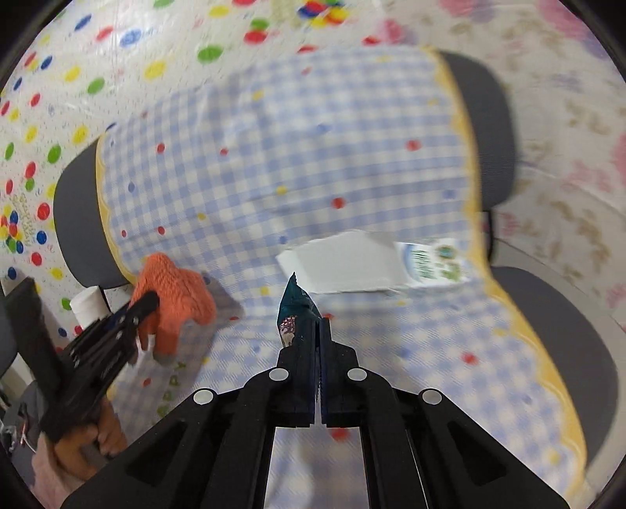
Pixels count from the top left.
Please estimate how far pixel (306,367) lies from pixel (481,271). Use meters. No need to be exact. 0.33 meters
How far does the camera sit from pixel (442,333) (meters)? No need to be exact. 0.24 meters
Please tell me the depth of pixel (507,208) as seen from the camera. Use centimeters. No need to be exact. 39 centimeters
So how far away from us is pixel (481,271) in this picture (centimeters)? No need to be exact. 30 centimeters
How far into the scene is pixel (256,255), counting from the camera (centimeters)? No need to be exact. 32 centimeters
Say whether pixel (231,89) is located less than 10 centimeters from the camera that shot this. No
